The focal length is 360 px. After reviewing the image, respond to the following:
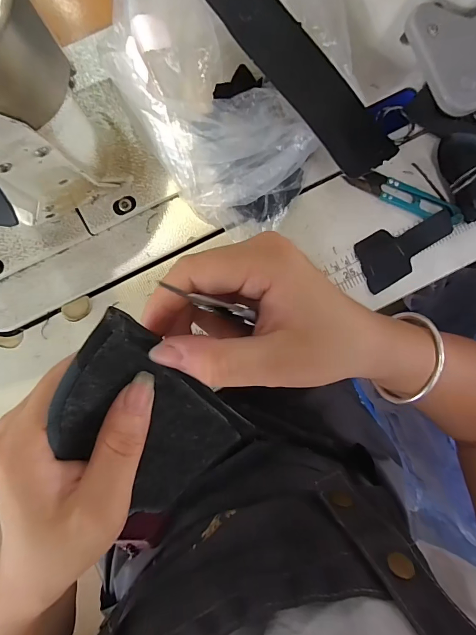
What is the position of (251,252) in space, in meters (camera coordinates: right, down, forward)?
(0.006, -0.028, 0.156)

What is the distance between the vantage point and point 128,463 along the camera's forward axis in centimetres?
15.2

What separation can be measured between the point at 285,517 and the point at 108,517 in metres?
0.177

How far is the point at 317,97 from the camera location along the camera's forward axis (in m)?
0.257

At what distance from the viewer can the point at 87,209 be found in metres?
0.285

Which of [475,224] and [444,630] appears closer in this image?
[444,630]

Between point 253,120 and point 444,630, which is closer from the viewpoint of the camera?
point 444,630

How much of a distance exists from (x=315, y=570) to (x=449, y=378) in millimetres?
167

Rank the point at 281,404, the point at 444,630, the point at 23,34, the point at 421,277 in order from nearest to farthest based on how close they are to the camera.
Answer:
the point at 23,34, the point at 444,630, the point at 421,277, the point at 281,404

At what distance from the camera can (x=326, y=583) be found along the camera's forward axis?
0.692 ft

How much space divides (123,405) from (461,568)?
0.728 ft

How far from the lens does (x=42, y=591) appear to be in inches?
6.35

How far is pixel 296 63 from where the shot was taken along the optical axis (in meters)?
0.255

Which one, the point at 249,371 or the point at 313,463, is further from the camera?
the point at 313,463

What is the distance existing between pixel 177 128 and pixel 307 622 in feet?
0.990

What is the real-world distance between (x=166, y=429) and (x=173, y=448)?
15 mm

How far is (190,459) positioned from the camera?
0.197m

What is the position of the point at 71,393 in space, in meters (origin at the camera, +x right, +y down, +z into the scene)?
(-0.067, 0.031, 0.145)

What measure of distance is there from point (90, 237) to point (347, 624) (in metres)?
0.309

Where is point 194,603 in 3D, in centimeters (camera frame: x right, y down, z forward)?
(-2.8, 18.4, 23.2)

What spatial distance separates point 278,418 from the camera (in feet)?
1.486

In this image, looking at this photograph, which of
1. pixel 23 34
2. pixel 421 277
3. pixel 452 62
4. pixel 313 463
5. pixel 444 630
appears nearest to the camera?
pixel 23 34

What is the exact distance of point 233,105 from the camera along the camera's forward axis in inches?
10.36
